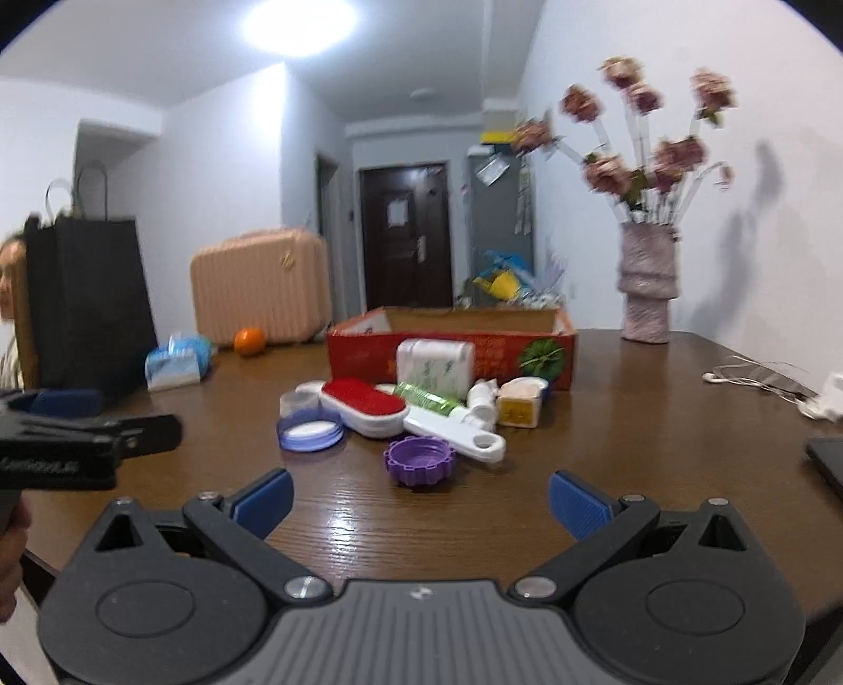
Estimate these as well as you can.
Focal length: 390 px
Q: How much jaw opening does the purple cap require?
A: Approx. 5cm.
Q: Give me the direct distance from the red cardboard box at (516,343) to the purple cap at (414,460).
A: Approx. 23cm.
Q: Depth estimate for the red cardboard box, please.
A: Approx. 46cm.
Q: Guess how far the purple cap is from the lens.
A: Approx. 30cm.
